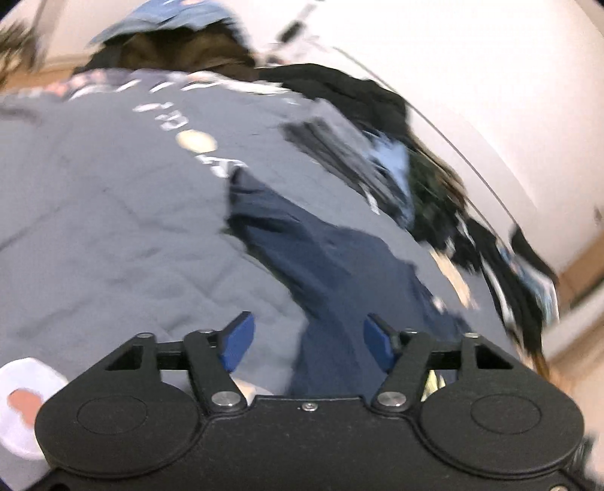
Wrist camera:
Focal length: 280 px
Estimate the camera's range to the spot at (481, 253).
The camera sees the spot at (481, 253) at a depth of 120.7 cm.
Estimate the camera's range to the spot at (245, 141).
The camera sees the spot at (245, 141) at a depth of 47.6 cm.
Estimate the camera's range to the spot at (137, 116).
The camera sees the spot at (137, 116) at a depth of 32.4 cm.
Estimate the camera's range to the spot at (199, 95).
The camera sees the spot at (199, 95) at a depth of 49.1 cm.
